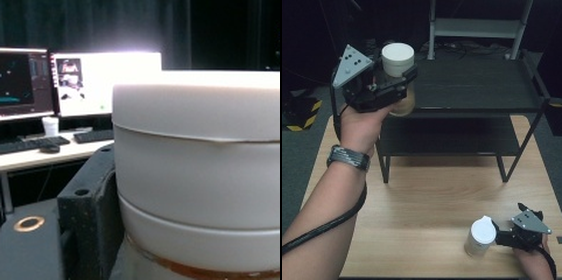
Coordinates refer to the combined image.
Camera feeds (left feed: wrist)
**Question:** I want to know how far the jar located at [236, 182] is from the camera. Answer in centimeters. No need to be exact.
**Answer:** 6 cm

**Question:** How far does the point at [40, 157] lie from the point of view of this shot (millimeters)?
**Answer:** 1341 mm

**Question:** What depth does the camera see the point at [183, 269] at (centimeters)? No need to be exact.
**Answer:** 7 cm

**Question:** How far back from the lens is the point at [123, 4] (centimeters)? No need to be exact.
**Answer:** 198 cm

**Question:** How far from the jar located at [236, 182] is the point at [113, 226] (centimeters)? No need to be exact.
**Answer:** 4 cm

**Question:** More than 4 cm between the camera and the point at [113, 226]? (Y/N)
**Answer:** Y

